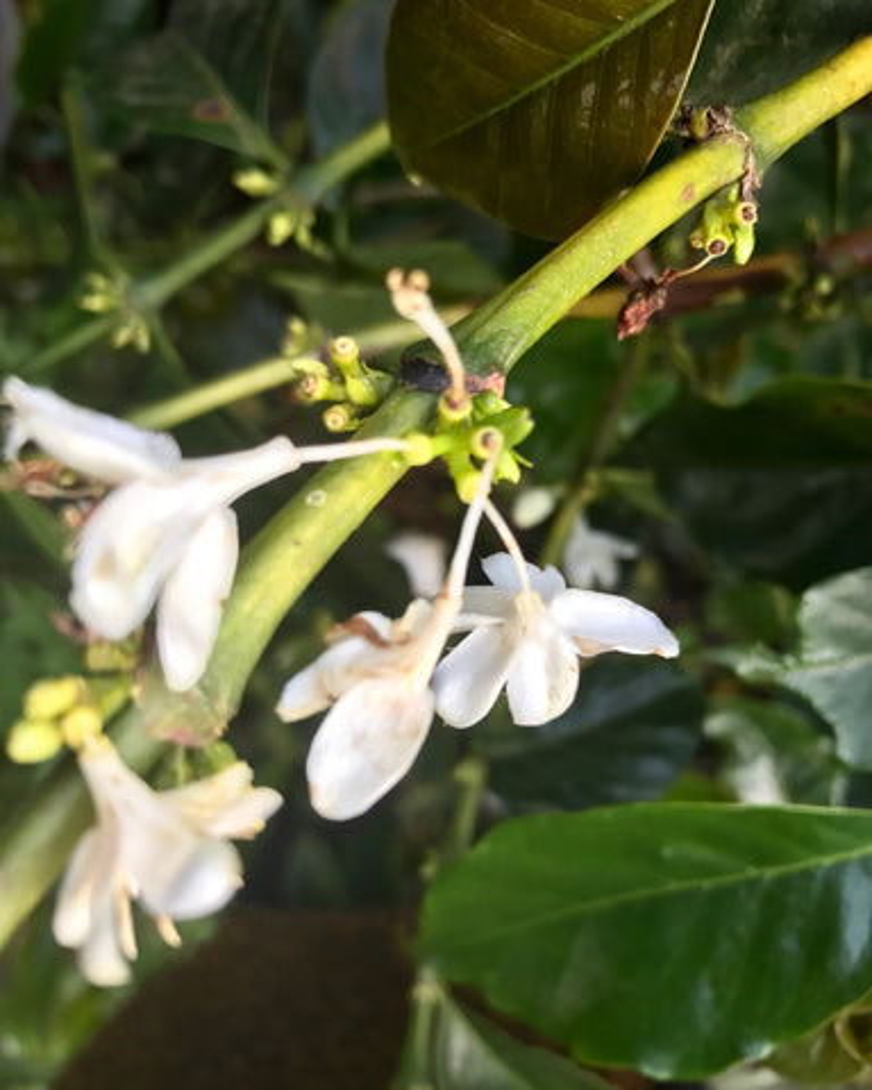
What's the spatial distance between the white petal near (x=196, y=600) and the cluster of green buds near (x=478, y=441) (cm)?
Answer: 2.9 centimeters
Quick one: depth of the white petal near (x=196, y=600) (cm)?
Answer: 15.3 centimeters
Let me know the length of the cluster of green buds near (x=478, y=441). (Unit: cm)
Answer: 1.2 centimeters
